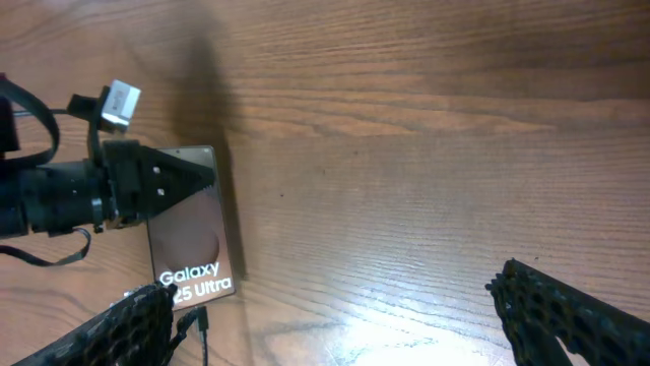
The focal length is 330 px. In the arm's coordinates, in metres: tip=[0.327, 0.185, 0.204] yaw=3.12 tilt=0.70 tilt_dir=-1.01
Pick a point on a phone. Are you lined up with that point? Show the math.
Phone: pixel (188, 242)
Spot straight below the gripper: (425, 253)
Gap right in the image ≈ -0.226 m
Gap up in the image ≈ 0.006 m
Image right, in the arm's axes = (cos(yaw), sin(yaw)) = (cos(3.12), sin(3.12)) = (-1.000, 0.022)
Image up, in the arm's axes = (-sin(yaw), cos(yaw)) = (-0.022, -1.000)
Move = gap right · image right + gap up · image up = -0.226 · (-1.000, 0.022) + 0.006 · (-0.022, -1.000) = (0.226, -0.011) m
Target = tip + move = (0.327, 0.185) + (0.226, -0.011) = (0.553, 0.174) m
Length of the move = √(0.226² + (-0.011)²) = 0.226 m
Lined up (within 0.02 m)? 0.226 ≥ 0.02, so no
